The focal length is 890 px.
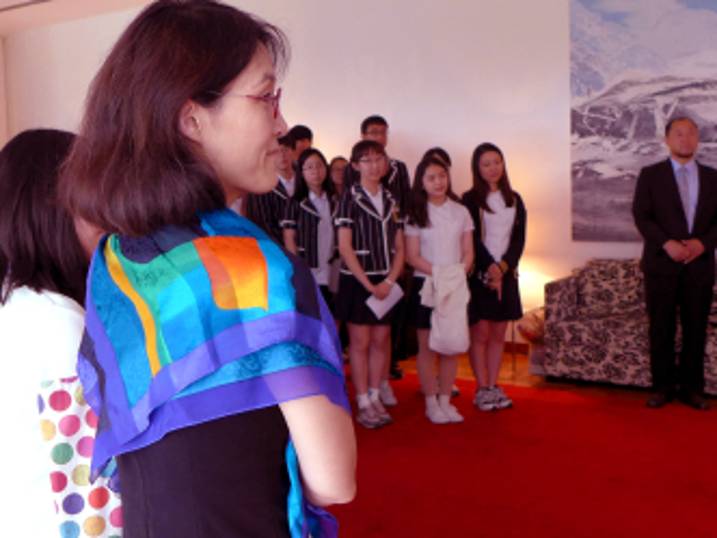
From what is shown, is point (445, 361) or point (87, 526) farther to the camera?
point (445, 361)

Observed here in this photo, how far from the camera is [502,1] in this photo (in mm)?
7505

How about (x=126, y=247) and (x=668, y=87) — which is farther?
(x=668, y=87)

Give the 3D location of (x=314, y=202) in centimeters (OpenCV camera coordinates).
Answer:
(-30, -45, 597)

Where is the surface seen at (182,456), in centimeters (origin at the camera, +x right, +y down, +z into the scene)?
(-20, 21, 100)

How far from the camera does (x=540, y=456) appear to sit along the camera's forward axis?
4.77 metres

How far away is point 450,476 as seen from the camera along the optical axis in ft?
14.6

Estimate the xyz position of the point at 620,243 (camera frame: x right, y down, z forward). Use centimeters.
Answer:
(200, -20, 714)

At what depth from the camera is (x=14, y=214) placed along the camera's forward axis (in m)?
1.52

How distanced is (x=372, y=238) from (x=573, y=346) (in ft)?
6.44

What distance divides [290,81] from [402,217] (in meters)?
3.45

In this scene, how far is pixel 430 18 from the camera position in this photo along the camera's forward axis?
7851mm

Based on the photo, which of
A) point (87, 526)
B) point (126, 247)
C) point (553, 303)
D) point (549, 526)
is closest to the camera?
point (126, 247)

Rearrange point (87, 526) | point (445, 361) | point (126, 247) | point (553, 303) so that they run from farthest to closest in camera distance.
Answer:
point (553, 303) > point (445, 361) > point (87, 526) > point (126, 247)

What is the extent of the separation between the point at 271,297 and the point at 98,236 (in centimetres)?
66

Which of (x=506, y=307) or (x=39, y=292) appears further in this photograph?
(x=506, y=307)

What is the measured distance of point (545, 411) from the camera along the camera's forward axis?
18.7ft

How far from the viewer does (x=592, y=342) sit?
6.39 meters

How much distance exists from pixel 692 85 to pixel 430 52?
215 centimetres

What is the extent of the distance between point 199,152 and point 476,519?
316cm

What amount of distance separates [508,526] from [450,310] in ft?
5.50

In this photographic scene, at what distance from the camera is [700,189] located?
240 inches

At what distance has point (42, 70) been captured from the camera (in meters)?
10.6
